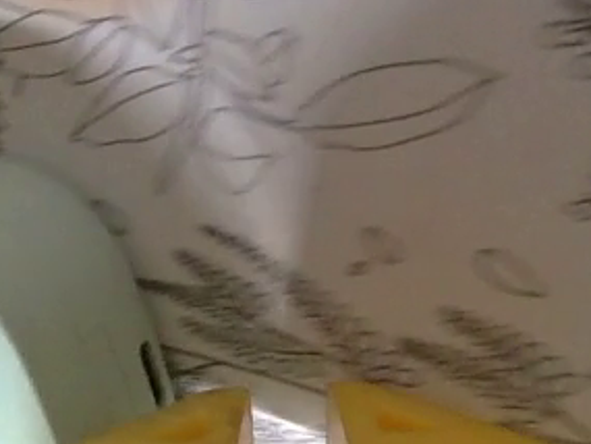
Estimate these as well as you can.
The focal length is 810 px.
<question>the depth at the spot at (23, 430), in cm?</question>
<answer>8.5cm.</answer>
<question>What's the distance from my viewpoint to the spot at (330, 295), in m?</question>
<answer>0.092m.</answer>
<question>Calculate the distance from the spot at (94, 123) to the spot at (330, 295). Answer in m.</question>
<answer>0.034m.</answer>
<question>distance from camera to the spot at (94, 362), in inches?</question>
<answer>3.5in.</answer>
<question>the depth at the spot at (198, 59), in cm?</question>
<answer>8.6cm.</answer>
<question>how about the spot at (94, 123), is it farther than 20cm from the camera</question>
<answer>No.</answer>
